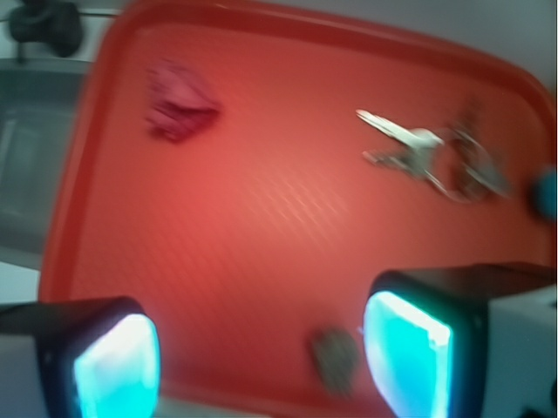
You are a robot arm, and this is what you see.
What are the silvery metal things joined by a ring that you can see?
They are a bunch of keys on a key ring.

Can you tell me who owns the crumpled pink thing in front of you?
I can't tell who owns it from the photo.

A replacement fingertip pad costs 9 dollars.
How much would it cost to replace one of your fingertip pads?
A replacement fingertip pad costs 9 dollars.

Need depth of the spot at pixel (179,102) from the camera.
~20.9 cm.

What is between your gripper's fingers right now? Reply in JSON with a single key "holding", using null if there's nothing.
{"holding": null}

